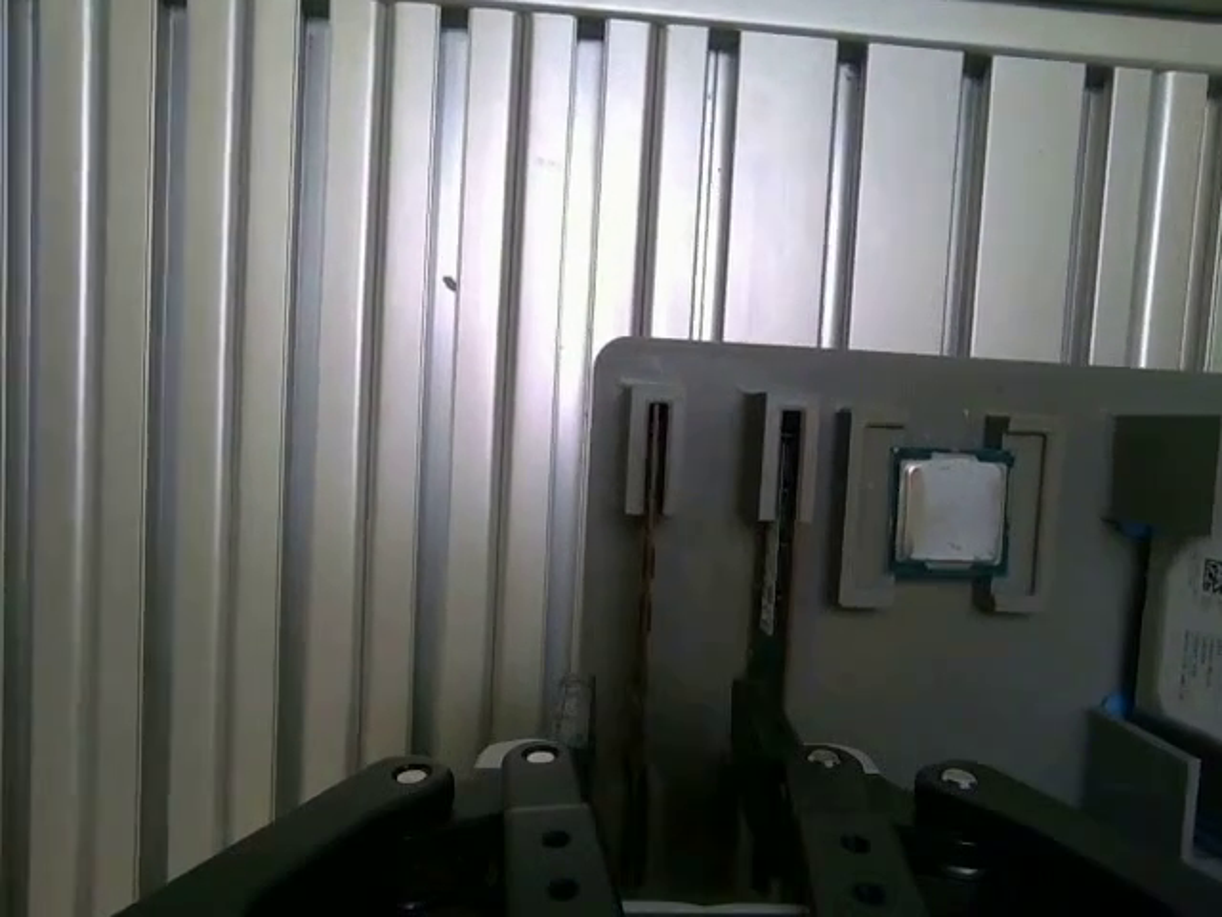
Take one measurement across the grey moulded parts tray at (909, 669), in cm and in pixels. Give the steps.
True size ≈ 17.1 cm
Edge pixels: (585, 593), (1135, 627)
Size in pixels = √((1135 − 585)² + (627 − 593)²) = 551 px
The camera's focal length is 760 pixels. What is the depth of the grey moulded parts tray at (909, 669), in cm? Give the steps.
Distance = focal length × true size / size in pixels = 760 × 17.1 / 551 = 23.6 cm
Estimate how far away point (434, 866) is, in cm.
10.1
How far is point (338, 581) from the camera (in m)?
0.226
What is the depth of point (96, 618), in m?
0.224
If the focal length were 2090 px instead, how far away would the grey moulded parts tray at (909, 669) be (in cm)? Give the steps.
Distance = focal length × true size / size in pixels = 2090 × 17.1 / 551 = 64.9 cm
